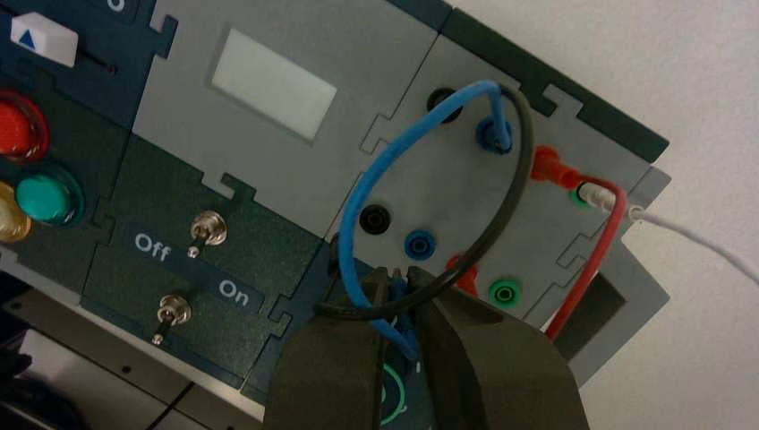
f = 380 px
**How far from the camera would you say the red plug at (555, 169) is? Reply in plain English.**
Along the camera's viewing axis, the red plug at (555, 169) is 13.3 cm out.

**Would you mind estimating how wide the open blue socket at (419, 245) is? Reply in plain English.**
The open blue socket at (419, 245) is approximately 1.4 cm in width.

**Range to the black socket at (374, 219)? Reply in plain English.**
Seen from the camera, the black socket at (374, 219) lies at a depth of 17.0 cm.

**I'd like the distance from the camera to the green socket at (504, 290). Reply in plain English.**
In this image, the depth of the green socket at (504, 290) is roughly 17.5 cm.

